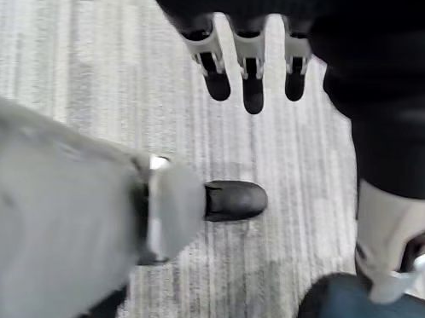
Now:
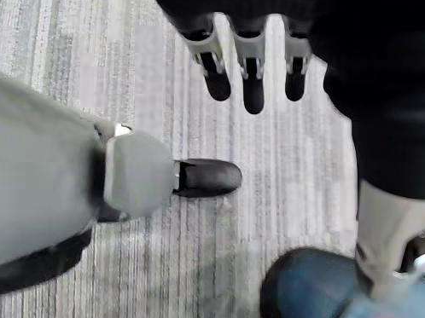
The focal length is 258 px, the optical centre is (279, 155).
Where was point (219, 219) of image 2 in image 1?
[247, 242]
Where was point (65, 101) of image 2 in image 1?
[87, 129]
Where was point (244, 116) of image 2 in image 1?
[264, 131]
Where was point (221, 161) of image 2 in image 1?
[246, 182]
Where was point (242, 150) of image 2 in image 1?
[265, 167]
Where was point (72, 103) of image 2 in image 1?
[95, 131]
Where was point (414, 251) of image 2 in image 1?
on the gripper
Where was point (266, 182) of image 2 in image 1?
[292, 200]
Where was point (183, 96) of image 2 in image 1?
[203, 116]
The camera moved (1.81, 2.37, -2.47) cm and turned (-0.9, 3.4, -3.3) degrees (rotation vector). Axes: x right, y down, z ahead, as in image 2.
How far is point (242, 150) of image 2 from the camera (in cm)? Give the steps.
In image 1: (265, 167)
Lens distortion: small
Corrected for the turn = (265, 167) rotated by (0.9, -3.4, 3.3) degrees = (249, 162)
Parallax in y = 162 - 150 = 12 px
Pixels from centre = 162 - 155 = 7 px
Depth = (focal length * move down - pixels from centre * move ahead) / parallax = (258 * 2.37 - 7 * (-2.47)) / 12 = (611.46 - (-17.29)) / 12 = 628.75 / 12 = 52.4 cm
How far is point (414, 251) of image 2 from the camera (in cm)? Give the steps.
In image 1: it moves with the camera, so can't triangulate
Depth by eye: about 6.3 cm
